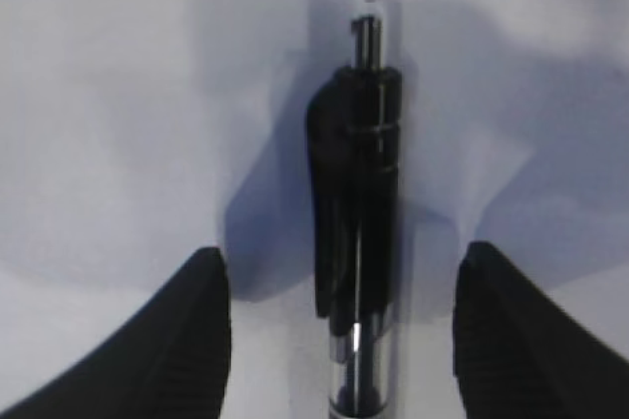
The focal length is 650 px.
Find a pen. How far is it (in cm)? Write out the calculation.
Pixel: (359, 234)
Edge pixels: (314, 241), (398, 243)
Size in the image = √((398 − 314)² + (243 − 241)²) = 84 px
True size ≈ 1.5 cm
Depth = focal length × true size ÷ size in the image = 650 × 1.5 ÷ 84 = 11.6 cm
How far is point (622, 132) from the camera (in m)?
0.112
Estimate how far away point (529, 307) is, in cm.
9.3
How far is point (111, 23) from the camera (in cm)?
11.0
